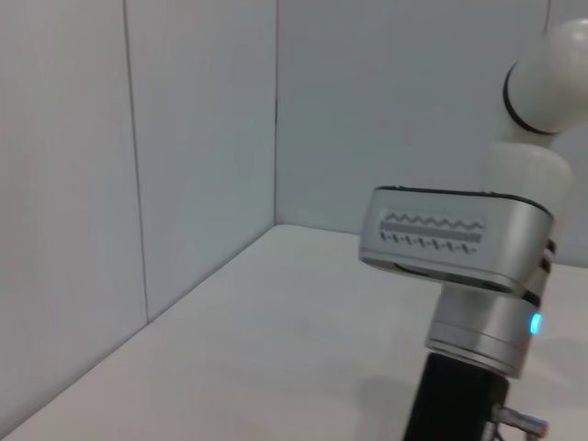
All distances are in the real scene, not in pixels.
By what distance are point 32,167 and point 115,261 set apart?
15.7 cm

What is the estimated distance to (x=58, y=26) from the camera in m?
0.489

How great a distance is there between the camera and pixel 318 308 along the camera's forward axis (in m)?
0.738

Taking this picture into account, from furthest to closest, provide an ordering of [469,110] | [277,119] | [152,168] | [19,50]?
[277,119]
[469,110]
[152,168]
[19,50]

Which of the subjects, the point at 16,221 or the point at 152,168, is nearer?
the point at 16,221

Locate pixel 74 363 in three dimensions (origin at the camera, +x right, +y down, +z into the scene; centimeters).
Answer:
(-21.8, 14.4, 57.7)

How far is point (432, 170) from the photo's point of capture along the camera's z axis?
35.80 inches

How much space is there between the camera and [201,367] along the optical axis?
0.606m

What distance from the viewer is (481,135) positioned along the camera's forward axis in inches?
33.99

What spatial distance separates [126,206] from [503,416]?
426mm

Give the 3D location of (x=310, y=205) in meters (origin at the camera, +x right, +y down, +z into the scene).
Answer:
(0.040, -0.032, 1.010)

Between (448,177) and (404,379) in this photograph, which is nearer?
(404,379)

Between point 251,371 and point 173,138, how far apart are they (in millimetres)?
292

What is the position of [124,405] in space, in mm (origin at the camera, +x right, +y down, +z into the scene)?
(-157, 176, 543)

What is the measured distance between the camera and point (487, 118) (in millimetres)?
852

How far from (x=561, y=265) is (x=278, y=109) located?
52.5 cm

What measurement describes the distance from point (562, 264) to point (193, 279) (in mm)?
579

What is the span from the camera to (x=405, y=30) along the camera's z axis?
855 mm

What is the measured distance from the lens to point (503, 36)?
0.810 meters

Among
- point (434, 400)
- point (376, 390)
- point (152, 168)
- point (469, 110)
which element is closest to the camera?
point (434, 400)

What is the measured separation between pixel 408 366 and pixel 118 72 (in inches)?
17.22

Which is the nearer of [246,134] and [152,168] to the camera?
[152,168]

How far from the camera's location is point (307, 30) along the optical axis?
0.909 metres
